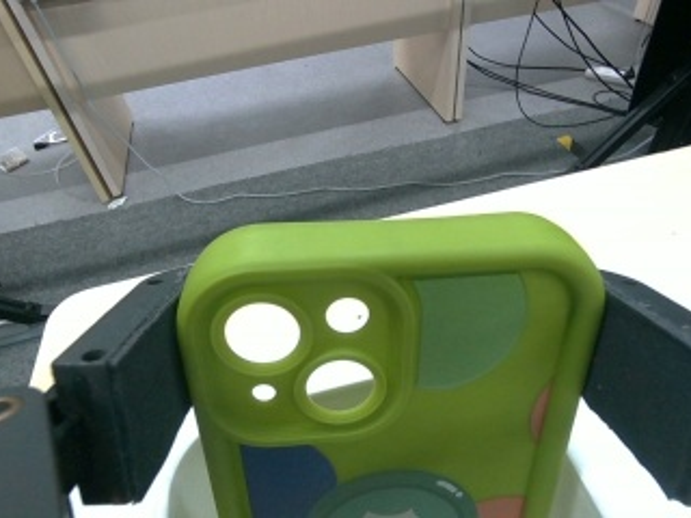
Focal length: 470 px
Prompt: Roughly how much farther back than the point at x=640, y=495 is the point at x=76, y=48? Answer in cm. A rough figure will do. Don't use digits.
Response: one hundred eight centimetres

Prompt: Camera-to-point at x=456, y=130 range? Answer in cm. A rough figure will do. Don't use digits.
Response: one hundred sixty-eight centimetres

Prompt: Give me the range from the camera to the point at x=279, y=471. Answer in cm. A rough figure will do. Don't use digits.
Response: eight centimetres

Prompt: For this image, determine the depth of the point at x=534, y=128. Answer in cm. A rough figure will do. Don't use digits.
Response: one hundred sixty-three centimetres

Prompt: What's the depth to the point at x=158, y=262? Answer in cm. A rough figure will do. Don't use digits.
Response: one hundred thirty-four centimetres

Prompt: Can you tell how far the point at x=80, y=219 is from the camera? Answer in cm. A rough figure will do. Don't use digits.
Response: one hundred fifty-two centimetres

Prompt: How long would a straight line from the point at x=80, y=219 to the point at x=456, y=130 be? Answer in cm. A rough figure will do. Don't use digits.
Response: one hundred thirty-one centimetres

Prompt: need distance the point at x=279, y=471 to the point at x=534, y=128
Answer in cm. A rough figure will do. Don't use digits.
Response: one hundred seventy-five centimetres

